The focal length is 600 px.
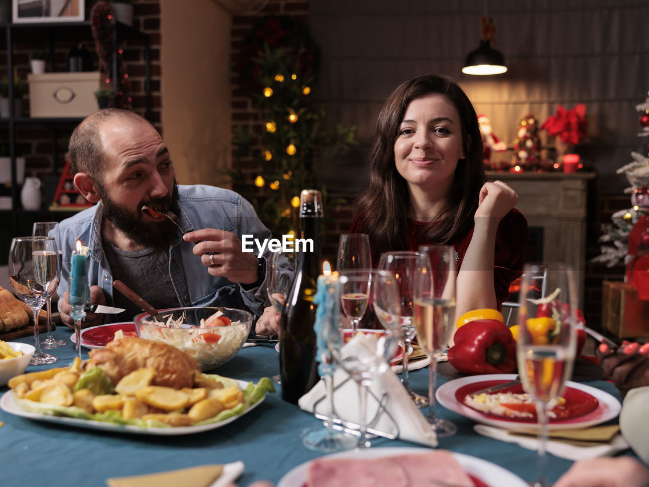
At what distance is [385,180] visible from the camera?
2.09m

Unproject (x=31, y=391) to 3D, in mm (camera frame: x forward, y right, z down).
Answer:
(880, -427, 216)

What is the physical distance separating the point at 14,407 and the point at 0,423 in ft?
0.09

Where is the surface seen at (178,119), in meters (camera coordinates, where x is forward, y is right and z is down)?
(4.02, -0.98, -0.83)

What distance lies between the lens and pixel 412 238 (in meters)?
2.04

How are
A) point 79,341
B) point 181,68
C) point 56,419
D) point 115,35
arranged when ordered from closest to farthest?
point 56,419 → point 79,341 → point 115,35 → point 181,68

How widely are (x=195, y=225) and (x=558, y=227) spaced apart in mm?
3115

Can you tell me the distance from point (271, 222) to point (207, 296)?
2.39 metres

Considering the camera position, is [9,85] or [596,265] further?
[596,265]

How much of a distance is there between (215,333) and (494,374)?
1.66ft

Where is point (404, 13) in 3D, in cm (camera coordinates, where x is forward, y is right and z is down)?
(468, 63, -180)

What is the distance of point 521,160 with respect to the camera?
4427mm

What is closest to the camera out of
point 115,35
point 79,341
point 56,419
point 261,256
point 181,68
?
point 56,419

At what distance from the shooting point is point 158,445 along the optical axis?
79cm

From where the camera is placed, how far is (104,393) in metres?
0.88

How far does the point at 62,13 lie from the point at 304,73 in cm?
181

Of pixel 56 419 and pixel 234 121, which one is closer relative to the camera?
pixel 56 419

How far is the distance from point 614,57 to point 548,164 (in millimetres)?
966

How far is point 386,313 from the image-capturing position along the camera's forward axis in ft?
2.76

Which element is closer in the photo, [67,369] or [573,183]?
[67,369]

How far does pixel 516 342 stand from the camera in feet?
3.73

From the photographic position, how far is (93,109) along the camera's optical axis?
3.45 metres

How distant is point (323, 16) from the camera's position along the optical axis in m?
4.72
